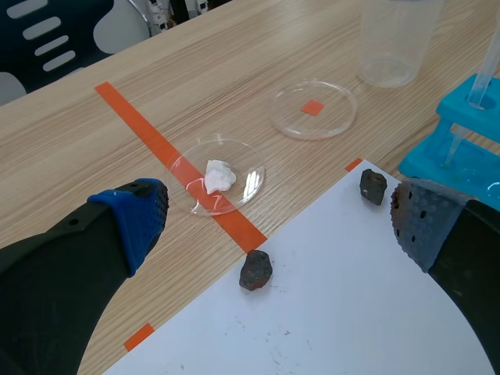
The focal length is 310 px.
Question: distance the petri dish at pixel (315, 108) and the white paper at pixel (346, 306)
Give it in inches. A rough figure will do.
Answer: ~8 inches.

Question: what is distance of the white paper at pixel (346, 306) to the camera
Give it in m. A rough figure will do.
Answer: ~0.20 metres.

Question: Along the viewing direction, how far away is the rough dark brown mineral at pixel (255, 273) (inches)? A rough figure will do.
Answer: ~8 inches.

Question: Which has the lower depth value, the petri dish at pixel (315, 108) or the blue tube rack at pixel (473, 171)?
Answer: The blue tube rack.

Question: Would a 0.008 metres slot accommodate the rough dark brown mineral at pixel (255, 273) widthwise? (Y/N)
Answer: N.

